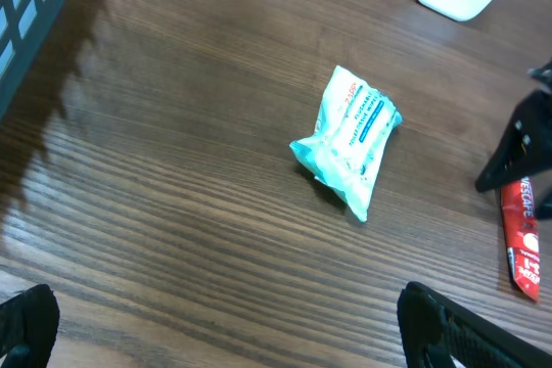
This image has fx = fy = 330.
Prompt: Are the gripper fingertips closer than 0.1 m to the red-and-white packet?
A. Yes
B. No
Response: B

